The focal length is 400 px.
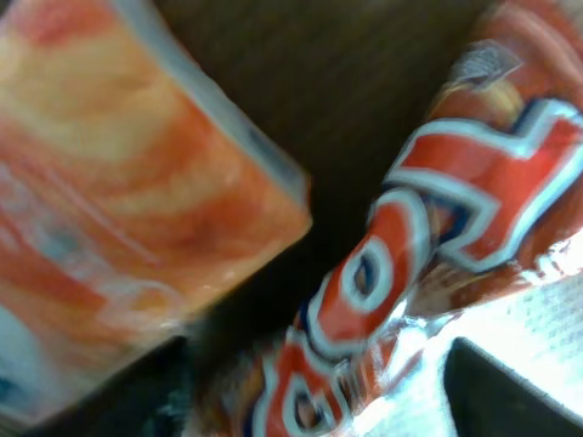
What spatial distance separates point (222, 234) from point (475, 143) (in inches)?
1.71

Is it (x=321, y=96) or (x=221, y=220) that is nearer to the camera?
(x=221, y=220)

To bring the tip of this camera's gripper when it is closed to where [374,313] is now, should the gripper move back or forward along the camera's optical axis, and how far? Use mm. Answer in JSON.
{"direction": "back", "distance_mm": 30}

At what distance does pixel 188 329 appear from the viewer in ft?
0.332

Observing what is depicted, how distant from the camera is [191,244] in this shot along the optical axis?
0.064 meters

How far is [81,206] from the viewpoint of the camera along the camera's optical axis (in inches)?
2.48

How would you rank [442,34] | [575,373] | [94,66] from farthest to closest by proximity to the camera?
[575,373] > [442,34] > [94,66]

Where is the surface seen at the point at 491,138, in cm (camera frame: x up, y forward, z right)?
(1.3, 6.2, 3.3)

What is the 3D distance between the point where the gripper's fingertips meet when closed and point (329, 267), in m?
0.022

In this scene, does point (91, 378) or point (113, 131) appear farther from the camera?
point (91, 378)

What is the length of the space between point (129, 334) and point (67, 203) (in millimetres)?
27

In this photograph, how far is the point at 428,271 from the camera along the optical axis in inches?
2.51

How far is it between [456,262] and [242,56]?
5.7 centimetres

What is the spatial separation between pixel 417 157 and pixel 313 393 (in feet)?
0.148

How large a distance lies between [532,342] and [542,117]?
0.078m

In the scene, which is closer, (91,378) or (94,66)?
(94,66)

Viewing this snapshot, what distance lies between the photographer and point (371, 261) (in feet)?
0.212

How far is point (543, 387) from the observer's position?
0.118 m

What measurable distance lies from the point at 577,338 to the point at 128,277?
12.3 centimetres

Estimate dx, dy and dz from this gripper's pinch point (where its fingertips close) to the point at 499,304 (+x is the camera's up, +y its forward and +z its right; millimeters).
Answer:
(10, 10, 53)

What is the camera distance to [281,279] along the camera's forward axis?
100 millimetres

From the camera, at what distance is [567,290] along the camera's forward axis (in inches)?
4.11

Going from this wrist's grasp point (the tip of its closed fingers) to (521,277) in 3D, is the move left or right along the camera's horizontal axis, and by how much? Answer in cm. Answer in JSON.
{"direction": "right", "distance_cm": 3.4}

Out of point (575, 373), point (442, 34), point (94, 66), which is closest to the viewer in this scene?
point (94, 66)

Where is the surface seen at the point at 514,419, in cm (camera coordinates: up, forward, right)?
(-3.2, 6.0, 3.5)

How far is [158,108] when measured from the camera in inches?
2.30

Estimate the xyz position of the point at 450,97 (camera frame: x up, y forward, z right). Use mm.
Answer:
(21, 67, 28)
